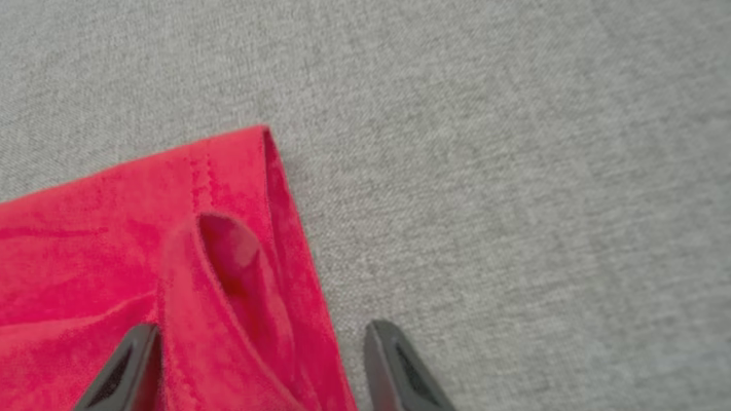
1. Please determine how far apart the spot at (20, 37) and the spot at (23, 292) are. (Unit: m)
Estimated: 0.126 m.
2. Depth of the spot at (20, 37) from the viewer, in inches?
That's 7.1 in.
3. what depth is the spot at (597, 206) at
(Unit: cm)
It's roughly 10.5 cm from the lens.
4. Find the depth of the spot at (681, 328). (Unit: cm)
9.0 cm, roughly.
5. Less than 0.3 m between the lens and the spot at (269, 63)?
yes
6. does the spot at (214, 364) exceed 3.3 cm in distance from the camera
yes
